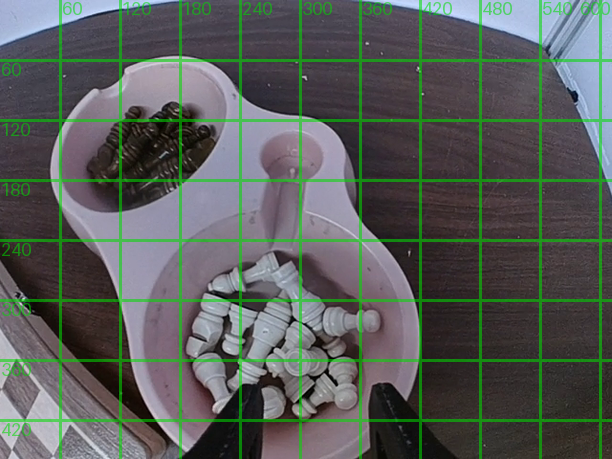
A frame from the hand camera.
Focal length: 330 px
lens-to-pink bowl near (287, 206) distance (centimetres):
18
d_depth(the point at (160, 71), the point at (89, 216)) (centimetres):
5
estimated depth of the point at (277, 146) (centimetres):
18
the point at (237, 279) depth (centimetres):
17
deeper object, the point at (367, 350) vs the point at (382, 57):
point at (382, 57)
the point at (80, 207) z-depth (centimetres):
16
